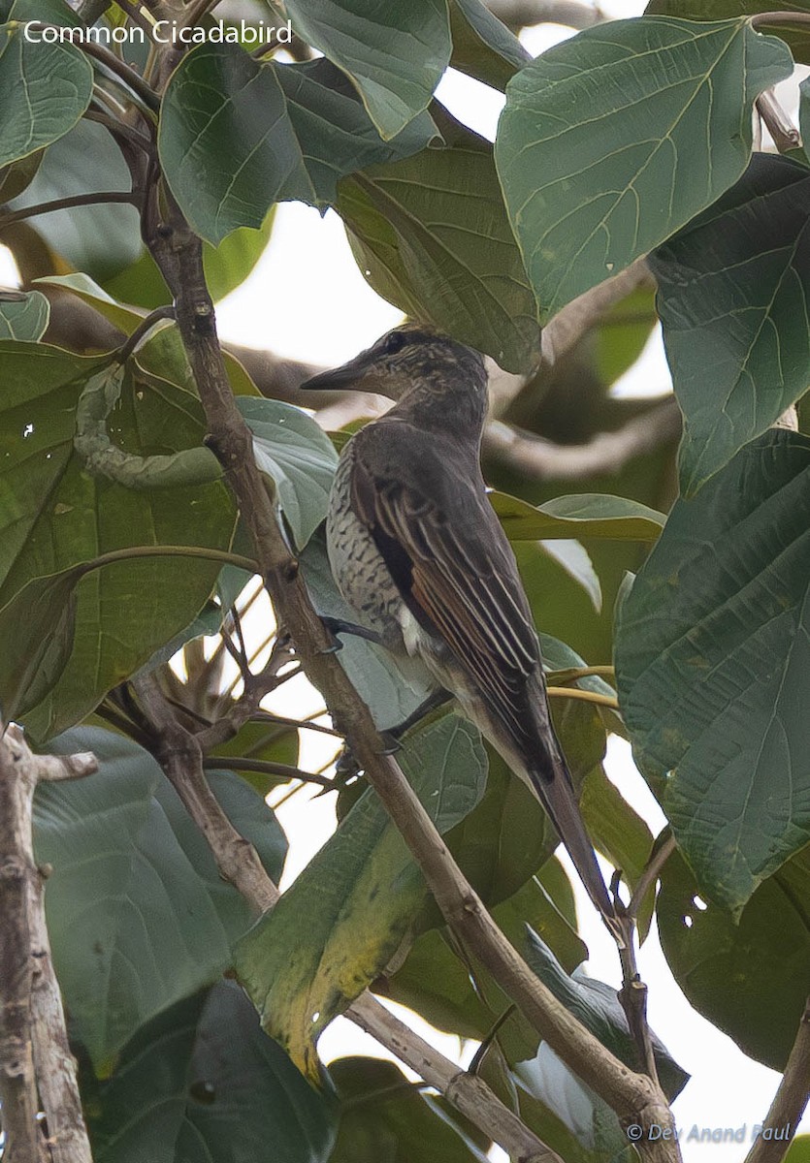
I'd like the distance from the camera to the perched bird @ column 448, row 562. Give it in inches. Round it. 26 in
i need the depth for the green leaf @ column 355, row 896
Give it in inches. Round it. 22 in
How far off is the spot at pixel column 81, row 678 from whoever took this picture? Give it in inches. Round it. 23 in
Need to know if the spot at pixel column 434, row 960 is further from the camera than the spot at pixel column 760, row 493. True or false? true
